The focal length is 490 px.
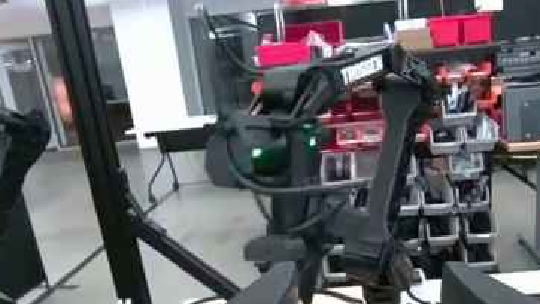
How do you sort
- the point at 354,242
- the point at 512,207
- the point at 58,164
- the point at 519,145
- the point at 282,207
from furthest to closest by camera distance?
the point at 58,164, the point at 512,207, the point at 519,145, the point at 354,242, the point at 282,207

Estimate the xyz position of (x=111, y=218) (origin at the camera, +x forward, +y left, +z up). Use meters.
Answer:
(0.679, 0.214, -0.092)

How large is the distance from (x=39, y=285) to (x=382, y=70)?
10.089 feet

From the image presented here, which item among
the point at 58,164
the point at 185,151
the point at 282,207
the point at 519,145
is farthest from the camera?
the point at 58,164

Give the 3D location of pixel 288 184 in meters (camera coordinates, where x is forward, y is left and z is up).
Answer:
(0.507, -0.021, -0.034)

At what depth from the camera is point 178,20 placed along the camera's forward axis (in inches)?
203.93

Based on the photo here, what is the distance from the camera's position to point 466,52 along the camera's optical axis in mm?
2084

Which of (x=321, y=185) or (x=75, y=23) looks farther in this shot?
(x=75, y=23)

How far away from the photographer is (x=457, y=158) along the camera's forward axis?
215.5 cm

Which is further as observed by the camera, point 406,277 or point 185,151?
point 185,151

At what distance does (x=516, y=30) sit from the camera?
4035 millimetres

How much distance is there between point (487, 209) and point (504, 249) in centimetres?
69.2

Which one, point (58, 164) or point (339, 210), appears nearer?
point (339, 210)

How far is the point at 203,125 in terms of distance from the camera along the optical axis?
14.580 ft

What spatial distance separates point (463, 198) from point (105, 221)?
1.888m

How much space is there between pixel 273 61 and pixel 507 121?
121.7cm

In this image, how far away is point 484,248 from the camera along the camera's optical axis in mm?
2219

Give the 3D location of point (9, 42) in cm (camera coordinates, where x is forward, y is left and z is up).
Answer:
(499.7, 245.5, 102.4)

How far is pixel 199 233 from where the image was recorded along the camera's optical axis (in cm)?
355.6

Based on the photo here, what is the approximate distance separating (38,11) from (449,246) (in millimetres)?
4459

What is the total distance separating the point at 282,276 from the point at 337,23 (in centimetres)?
375.7

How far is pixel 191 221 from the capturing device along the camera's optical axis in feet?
12.652

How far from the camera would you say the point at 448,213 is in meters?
2.178
